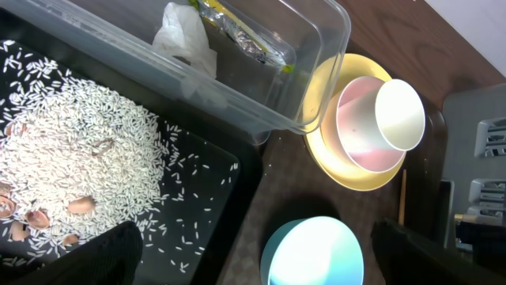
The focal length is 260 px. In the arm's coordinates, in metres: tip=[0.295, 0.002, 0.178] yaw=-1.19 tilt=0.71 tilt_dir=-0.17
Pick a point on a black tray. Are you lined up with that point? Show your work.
Black tray: at (220, 150)
Spot straight below the gripper: (179, 197)
Offset right in the picture ≈ 0.042 m
Offset up in the picture ≈ 0.050 m
Picture right, in the arm's axes = (cos(yaw), sin(yaw)) = (cos(-1.19), sin(-1.19)) = (0.372, -0.928)
Picture up, in the arm's axes = (-sin(yaw), cos(yaw)) = (0.928, 0.372)
Move = offset right × picture right + offset up × picture up = 0.042 × (0.372, -0.928) + 0.050 × (0.928, 0.372) = (0.062, -0.020) m
Goal = tip + move = (0.295, 0.002) + (0.062, -0.020) = (0.357, -0.018) m
Distance to move = √(0.062² + (-0.020)²) = 0.065 m
Lined up (within 0.02 m)? 0.065 ≥ 0.02, so no
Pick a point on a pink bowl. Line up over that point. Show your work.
Pink bowl: at (376, 161)
Spot straight below the gripper: (179, 197)
Offset right in the picture ≈ 0.223 m
Offset up in the picture ≈ 0.042 m
Picture right, in the arm's axes = (cos(yaw), sin(yaw)) = (cos(-1.19), sin(-1.19)) = (0.372, -0.928)
Picture up, in the arm's axes = (-sin(yaw), cos(yaw)) = (0.928, 0.372)
Move = offset right × picture right + offset up × picture up = 0.223 × (0.372, -0.928) + 0.042 × (0.928, 0.372) = (0.122, -0.191) m
Goal = tip + move = (0.295, 0.002) + (0.122, -0.191) = (0.417, -0.189) m
Distance to move = √(0.122² + (-0.191)²) = 0.227 m
Lined up already (within 0.02 m)? 0.227 ≥ 0.02, so no
